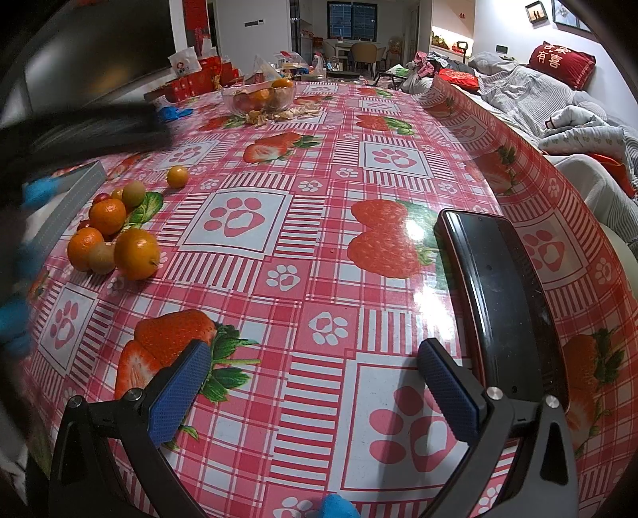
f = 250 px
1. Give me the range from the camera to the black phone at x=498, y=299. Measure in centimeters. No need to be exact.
11 cm
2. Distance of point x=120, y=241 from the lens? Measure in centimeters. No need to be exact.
12 cm
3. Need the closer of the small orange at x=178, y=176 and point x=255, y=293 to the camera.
point x=255, y=293
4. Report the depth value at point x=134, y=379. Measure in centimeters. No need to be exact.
10 cm
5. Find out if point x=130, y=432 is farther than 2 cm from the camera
yes
